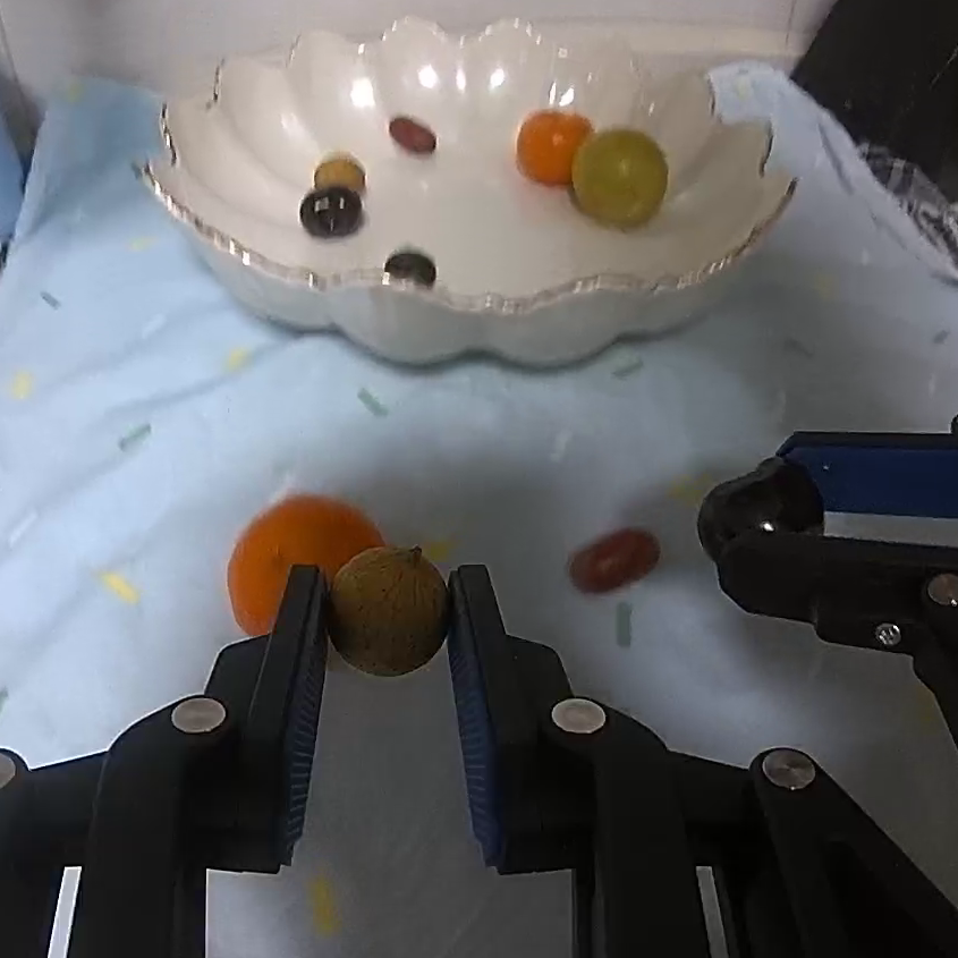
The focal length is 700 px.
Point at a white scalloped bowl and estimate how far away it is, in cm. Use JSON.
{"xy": [239, 157], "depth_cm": 33.0}
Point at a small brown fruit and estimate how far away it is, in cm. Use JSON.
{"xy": [384, 596], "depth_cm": 11.0}
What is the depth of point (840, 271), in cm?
30.8
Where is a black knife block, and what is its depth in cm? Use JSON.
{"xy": [920, 28], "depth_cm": 31.3}
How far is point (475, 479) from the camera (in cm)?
23.1
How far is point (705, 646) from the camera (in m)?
0.184
